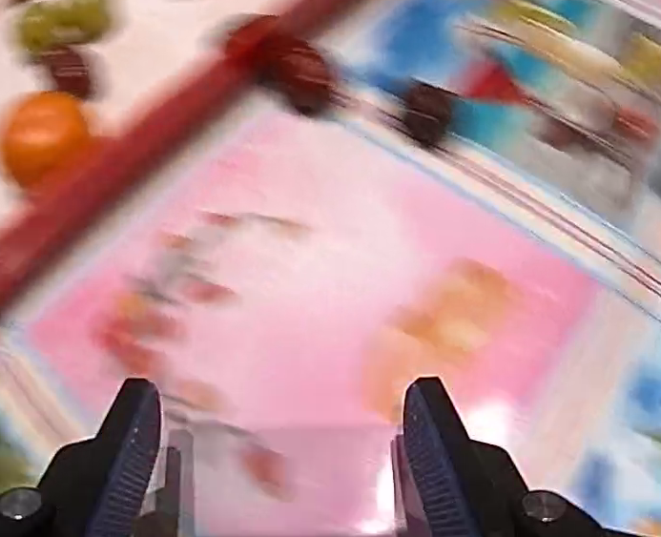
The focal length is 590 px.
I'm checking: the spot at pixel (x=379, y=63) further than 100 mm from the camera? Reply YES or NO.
YES.
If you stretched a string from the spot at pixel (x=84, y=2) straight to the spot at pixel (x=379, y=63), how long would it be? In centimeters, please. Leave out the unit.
12.5
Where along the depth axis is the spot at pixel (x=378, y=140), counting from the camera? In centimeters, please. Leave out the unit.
19.4
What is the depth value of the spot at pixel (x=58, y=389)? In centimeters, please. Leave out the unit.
15.2
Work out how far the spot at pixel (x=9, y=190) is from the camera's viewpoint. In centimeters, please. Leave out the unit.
18.7
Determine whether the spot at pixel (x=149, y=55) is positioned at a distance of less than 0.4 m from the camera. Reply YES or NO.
YES.
